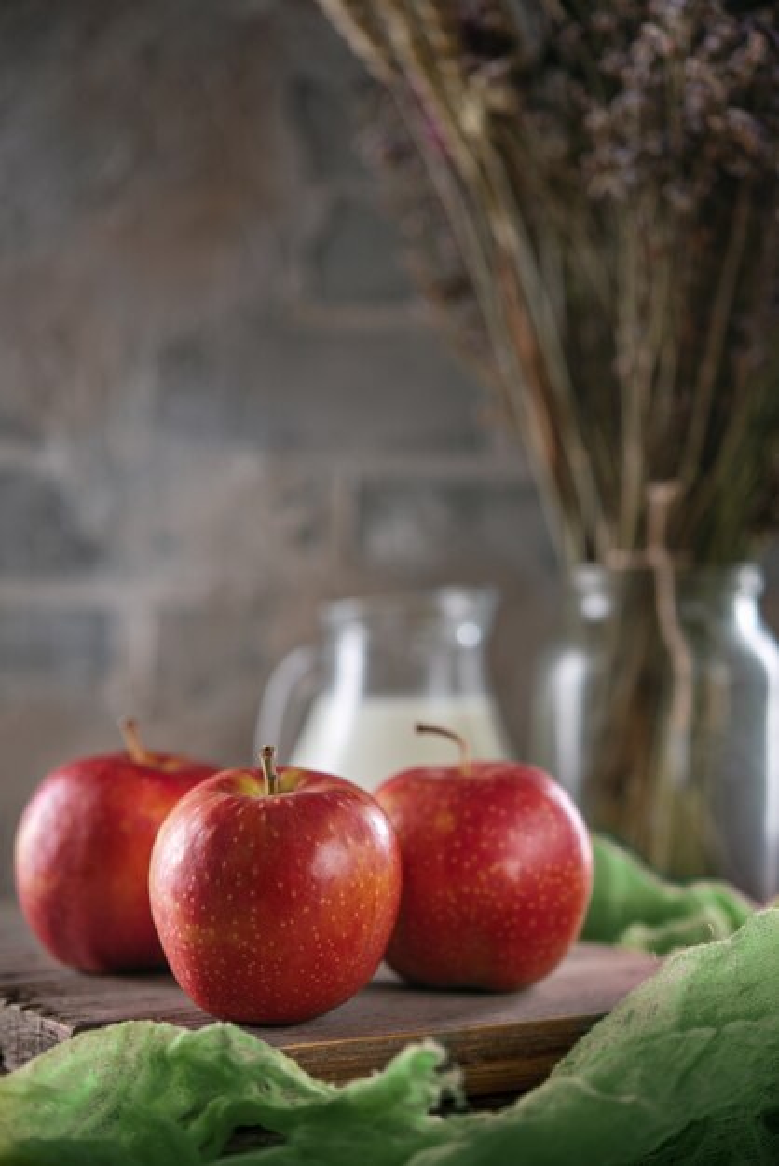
Estimate the red apple near column 274, row 893's real width, not how big it looks in the image.
about 76 millimetres
Before I do anything, I need to know how wide the glass pitcher is.
about 103 millimetres
Estimate how far the green gauze cloth near column 656, row 906 lies from the glass pitcher near column 386, row 686 in the physical scene.
about 192 millimetres
Which is the more distant of the glass pitcher and the green gauze cloth near column 656, row 906?
the glass pitcher
distance from camera to the pitcher handle?
about 1243 millimetres
